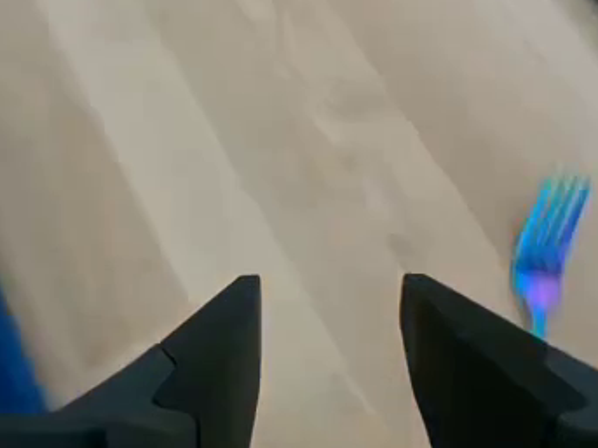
The estimated width of the fork is 27 mm.
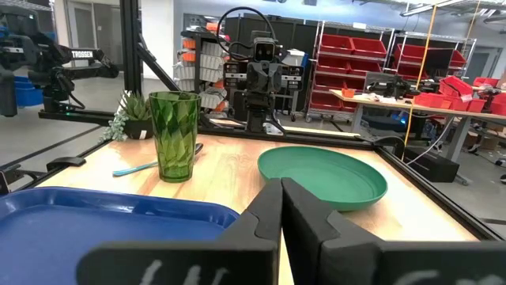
The estimated width of the cup near (175,105) is 69 mm.
